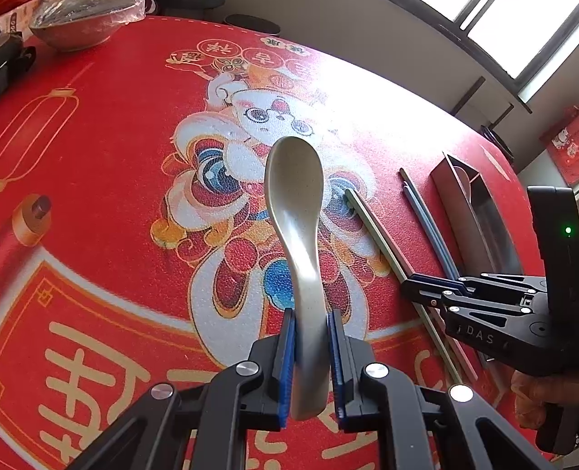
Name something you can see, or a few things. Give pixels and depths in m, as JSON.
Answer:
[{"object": "white ceramic spoon", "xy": [294, 196], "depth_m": 0.146}]

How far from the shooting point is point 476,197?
0.355 m

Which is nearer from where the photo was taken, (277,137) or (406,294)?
(406,294)

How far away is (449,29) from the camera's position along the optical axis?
3.216 feet

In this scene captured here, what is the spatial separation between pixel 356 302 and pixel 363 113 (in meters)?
0.301

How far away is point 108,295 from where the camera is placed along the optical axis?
0.476ft

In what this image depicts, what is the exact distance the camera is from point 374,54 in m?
1.078

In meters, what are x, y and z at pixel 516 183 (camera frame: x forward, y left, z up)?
(0.574, -0.617, 0.151)

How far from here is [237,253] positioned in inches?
7.62

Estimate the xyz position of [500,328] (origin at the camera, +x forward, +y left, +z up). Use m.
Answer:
(0.117, -0.117, -0.052)

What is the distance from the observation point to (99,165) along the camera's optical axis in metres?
0.188

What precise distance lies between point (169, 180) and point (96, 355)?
0.140 metres

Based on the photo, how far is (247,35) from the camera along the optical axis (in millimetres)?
422

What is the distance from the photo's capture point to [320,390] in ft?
0.338

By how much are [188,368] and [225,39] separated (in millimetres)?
480

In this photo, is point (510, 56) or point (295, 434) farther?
point (510, 56)

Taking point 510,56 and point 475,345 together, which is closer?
point 475,345

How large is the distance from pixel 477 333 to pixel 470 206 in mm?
203
